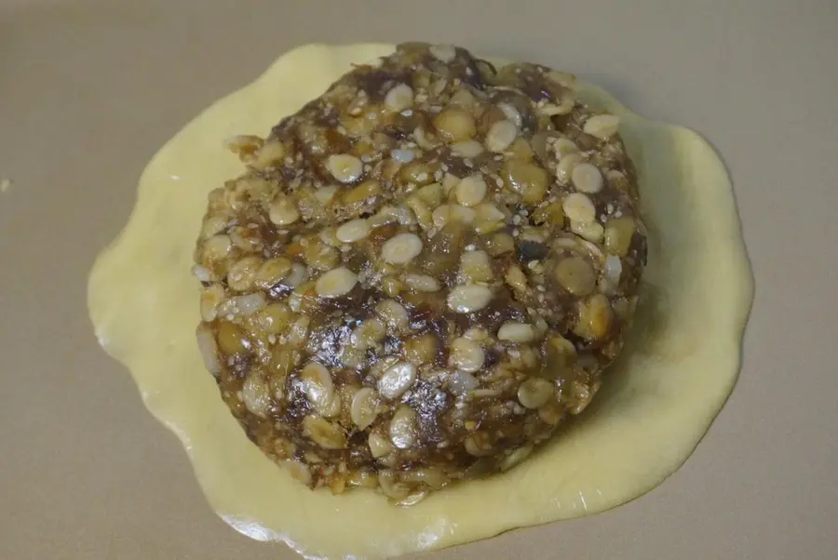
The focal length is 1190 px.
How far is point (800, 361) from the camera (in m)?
0.23
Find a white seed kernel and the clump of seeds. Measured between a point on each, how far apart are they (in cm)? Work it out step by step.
White seed kernel: at (317, 385), depth ~ 19.5 cm
Clump of seeds: at (421, 270), depth ~ 19.7 cm
Offset in the image plane ~ 2.5 cm
Depth offset = 19.7 - 19.5 = 0.2 cm
Straight-line distance = sqrt(offset in the image plane**2 + depth offset**2) = sqrt(2.5**2 + 0.2**2) = 2.5 cm
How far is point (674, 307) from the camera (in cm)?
22.8
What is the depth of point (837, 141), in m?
0.25
